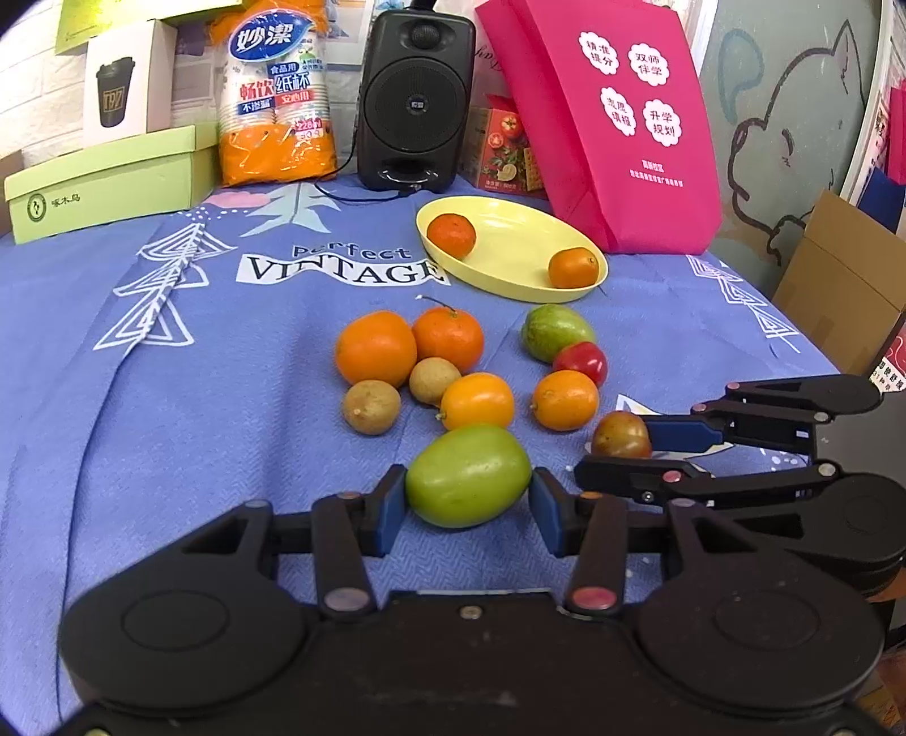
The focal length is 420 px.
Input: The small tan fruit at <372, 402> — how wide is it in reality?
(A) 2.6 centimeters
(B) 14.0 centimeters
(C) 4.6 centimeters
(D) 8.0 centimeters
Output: A
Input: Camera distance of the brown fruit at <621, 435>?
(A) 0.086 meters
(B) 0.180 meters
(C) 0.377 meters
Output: B
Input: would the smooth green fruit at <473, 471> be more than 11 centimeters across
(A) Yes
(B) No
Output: B
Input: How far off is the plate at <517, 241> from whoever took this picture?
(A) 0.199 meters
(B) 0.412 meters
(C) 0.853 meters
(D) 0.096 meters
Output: B
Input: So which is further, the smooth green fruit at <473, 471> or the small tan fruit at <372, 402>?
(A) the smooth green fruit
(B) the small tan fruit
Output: B
